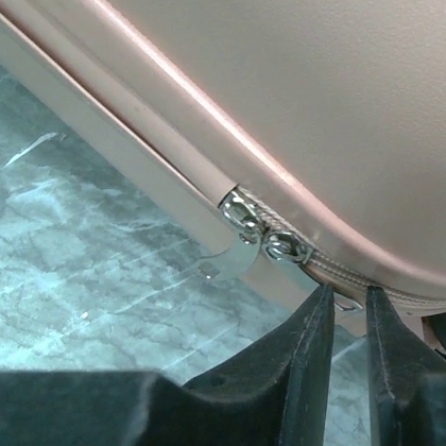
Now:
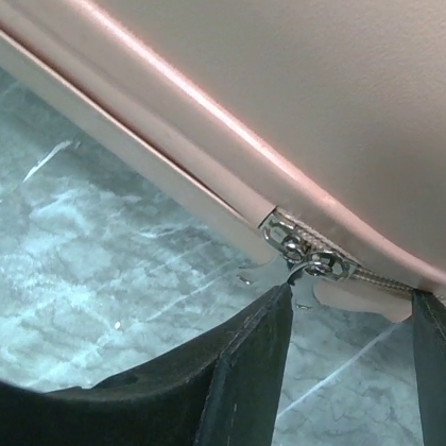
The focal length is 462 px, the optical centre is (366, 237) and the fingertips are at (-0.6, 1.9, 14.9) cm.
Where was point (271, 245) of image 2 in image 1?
[230, 225]
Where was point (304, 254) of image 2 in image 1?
[262, 234]
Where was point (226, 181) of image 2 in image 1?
[192, 158]
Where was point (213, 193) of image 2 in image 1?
[177, 171]
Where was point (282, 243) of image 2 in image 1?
[241, 222]
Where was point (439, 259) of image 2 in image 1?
[392, 244]
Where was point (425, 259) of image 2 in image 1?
[379, 244]
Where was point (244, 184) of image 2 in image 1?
[209, 161]
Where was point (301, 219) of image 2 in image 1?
[261, 199]
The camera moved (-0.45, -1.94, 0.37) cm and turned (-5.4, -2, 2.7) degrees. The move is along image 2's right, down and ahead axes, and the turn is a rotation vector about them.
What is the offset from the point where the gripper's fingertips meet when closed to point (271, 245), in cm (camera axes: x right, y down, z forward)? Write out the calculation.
In image 1: (230, 225)
Lens distortion: small
With the camera's turn undone = (230, 225) rotated by (5.4, 2, -2.7) degrees = (245, 188)
Disparity in y = 188 - 245 = -57 px
Pixels from centre = 188 - 237 = -49 px
Depth = (focal length × move down - pixels from centre × move ahead) / disparity = (462 × (-1.94) - (-49) × 0.37) / (-57) = (-896.28 - (-18.13)) / (-57) = -878.15 / (-57) = 15.4 cm
Right of the camera = (x - centre x) × depth / focal length = (271 - 366) × 15.4 / 462 = -3.2 cm
Down from the camera = (y - centre y) × depth / focal length = (245 - 237) × 15.4 / 462 = 0.3 cm
Offset = (right, down, depth) - fingertips = (-3.2, 0.3, 15.4) - (-0.6, 1.9, 14.9) = (-2.6, -1.6, 0.5) cm
Between the fingers? no
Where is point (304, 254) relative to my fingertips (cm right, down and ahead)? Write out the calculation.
In image 1: (262, 234)
Lens distortion: small
With the camera's turn undone = (262, 234) rotated by (5.4, 2, -2.7) degrees = (277, 195)
Disparity in y = 195 - 254 = -59 px
Pixels from centre = 195 - 237 = -42 px
Depth = (focal length × move down - pixels from centre × move ahead) / disparity = (462 × (-1.94) - (-42) × 0.37) / (-59) = (-896.28 - (-15.54)) / (-59) = -880.74 / (-59) = 14.9 cm
Right of the camera = (x - centre x) × depth / focal length = (304 - 366) × 14.9 / 462 = -2.0 cm
Down from the camera = (y - centre y) × depth / focal length = (254 - 237) × 14.9 / 462 = 0.5 cm
Offset = (right, down, depth) - fingertips = (-2.0, 0.5, 14.9) - (-0.6, 1.9, 14.9) = (-1.4, -1.4, 0.0) cm
Between the fingers? maybe
